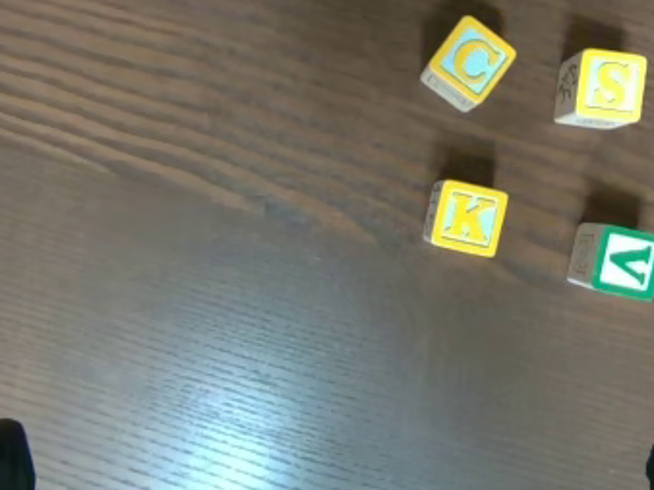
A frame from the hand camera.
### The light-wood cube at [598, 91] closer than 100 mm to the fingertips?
No

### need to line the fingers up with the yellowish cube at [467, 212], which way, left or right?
right

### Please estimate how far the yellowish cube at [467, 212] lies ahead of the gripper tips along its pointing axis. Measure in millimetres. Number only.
190

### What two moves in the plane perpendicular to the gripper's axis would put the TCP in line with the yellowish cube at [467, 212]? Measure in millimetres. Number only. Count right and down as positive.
(60, 44)

